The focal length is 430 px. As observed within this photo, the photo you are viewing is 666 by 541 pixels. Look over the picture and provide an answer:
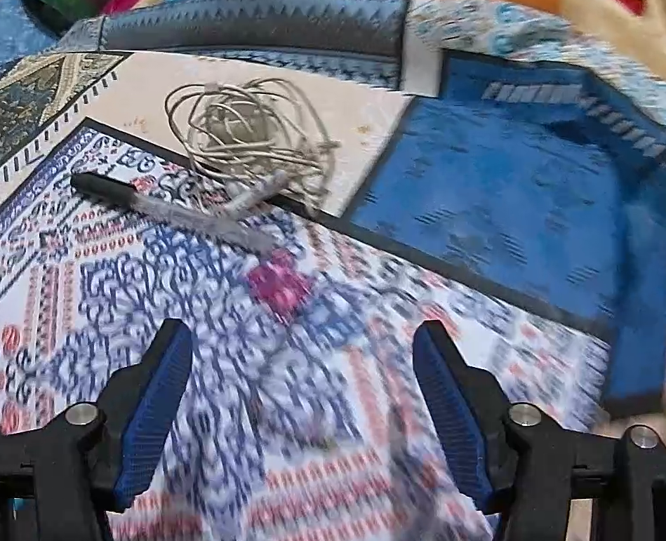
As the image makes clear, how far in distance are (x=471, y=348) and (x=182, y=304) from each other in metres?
0.12

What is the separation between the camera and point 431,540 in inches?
4.88

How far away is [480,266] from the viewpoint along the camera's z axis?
175mm

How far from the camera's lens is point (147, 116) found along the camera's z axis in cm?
23.4

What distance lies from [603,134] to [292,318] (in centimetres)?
22.3

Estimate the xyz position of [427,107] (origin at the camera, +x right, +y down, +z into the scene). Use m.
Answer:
(0.053, -0.088, 0.222)

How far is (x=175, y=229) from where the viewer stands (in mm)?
190

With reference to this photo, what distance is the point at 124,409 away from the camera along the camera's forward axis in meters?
0.08

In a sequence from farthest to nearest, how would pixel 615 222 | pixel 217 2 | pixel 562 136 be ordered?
pixel 217 2 > pixel 562 136 > pixel 615 222

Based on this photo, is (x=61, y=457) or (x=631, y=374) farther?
(x=631, y=374)

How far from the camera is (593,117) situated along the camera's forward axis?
0.748 ft

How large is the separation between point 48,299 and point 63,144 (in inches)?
4.48

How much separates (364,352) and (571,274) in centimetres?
9.8

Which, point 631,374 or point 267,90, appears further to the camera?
point 267,90

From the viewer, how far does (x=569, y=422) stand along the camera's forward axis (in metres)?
0.14

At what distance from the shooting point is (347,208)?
193 mm

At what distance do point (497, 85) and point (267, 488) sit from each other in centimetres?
26.6

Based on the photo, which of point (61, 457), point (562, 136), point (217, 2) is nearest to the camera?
point (61, 457)

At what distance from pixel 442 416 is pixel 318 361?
69 mm

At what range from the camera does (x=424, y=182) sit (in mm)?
198

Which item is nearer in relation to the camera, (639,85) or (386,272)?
(386,272)

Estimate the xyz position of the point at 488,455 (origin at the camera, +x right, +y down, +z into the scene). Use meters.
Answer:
(0.030, 0.035, 0.073)

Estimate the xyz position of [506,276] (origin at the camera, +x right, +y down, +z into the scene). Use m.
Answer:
(0.073, 0.004, 0.172)
